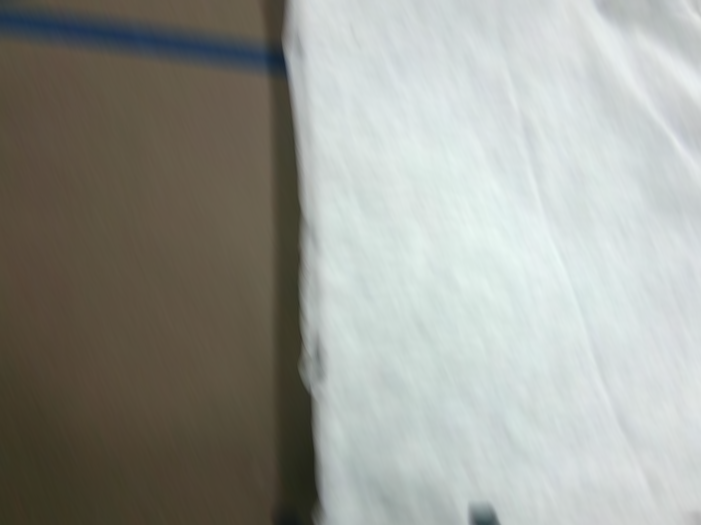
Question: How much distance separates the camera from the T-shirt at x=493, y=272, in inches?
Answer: 7.5 inches.

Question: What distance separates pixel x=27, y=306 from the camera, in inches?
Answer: 6.1 inches.

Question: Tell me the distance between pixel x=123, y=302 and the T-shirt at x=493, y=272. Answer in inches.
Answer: 5.1 inches.

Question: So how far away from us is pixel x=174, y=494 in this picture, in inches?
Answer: 6.0 inches.

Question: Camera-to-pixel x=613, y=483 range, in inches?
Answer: 7.1 inches.

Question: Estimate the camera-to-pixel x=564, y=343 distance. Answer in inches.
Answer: 7.5 inches.

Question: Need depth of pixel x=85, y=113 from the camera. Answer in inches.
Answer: 6.9 inches.

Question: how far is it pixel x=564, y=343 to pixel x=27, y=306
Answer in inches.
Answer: 7.2 inches.

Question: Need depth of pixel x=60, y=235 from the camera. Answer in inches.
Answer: 6.4 inches.

